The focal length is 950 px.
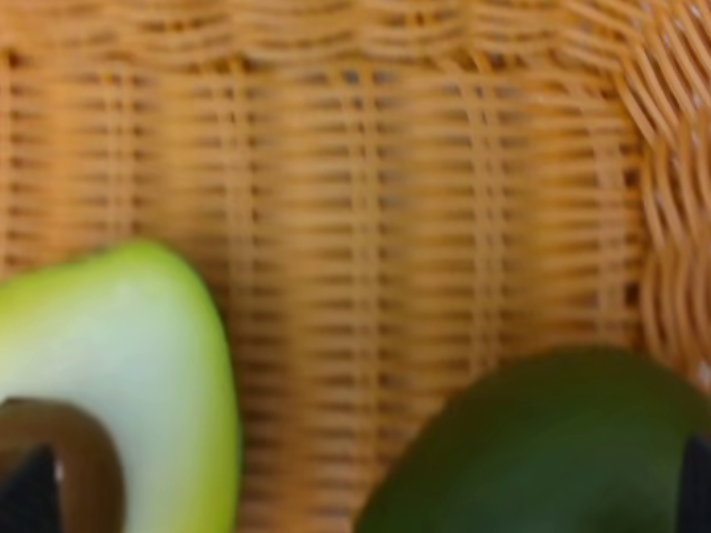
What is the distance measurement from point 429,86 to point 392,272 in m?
0.04

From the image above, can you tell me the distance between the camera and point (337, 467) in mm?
213

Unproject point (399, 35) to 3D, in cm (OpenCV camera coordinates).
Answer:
(0.9, -4.9, 20.4)

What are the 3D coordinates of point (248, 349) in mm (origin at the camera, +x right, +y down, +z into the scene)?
(-24, 19, 213)

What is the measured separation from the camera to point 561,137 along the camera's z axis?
213 mm

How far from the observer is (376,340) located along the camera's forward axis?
21.3 centimetres

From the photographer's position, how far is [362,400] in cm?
21.3

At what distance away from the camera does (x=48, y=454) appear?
116mm

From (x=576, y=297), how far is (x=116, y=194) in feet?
0.34

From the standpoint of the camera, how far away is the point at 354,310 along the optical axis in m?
0.21

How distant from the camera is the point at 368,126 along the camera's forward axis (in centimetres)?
21.2

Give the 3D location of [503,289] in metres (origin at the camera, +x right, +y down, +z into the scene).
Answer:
(0.033, 0.005, 0.213)

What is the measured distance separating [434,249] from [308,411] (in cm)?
4.5

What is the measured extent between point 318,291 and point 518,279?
4.4 cm

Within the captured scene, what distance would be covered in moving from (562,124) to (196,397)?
10.0 centimetres

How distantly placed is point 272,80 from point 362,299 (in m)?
0.05

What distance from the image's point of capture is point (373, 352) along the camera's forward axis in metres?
0.21

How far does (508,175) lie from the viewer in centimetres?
21.3
